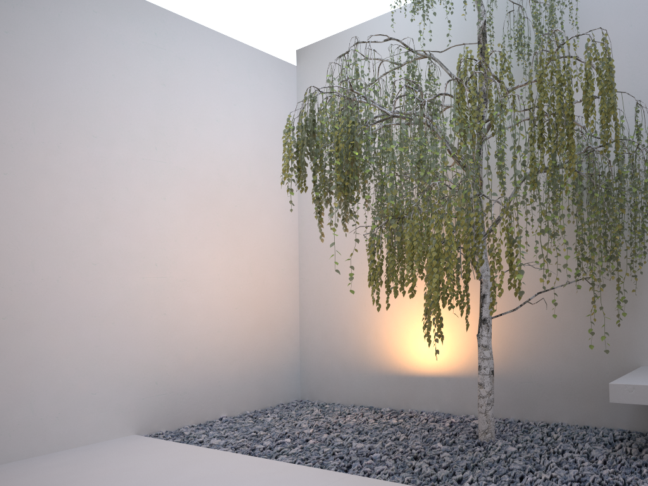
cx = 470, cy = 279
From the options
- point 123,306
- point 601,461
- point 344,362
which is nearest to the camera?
point 601,461

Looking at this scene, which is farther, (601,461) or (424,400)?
(424,400)

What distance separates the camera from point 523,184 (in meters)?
3.87

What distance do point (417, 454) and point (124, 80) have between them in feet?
11.2

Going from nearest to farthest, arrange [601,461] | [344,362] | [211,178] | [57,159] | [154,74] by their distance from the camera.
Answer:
1. [601,461]
2. [57,159]
3. [154,74]
4. [211,178]
5. [344,362]

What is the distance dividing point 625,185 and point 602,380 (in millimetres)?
1288

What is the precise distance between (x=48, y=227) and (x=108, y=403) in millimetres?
1235

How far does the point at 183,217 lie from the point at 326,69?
188 cm

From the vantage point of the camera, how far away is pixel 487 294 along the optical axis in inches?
133

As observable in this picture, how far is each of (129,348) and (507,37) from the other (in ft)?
11.5

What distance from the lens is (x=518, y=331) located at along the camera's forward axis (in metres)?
3.87

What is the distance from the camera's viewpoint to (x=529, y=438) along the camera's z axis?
3.32 m

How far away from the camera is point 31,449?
3.29 metres

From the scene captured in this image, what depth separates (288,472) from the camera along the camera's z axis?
278 cm

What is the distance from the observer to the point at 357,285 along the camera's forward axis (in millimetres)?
4699

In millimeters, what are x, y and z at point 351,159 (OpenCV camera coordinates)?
(-622, -599, 2658)

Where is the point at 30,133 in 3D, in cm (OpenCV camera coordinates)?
(-281, -92, 335)

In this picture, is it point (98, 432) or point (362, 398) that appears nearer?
point (98, 432)

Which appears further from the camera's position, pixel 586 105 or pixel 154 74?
pixel 154 74

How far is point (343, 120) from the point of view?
266 cm

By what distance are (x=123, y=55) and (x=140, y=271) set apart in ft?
5.14

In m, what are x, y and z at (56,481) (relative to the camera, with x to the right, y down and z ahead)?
(-2.16, 1.06, 2.79)

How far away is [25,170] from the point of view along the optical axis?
3317 millimetres
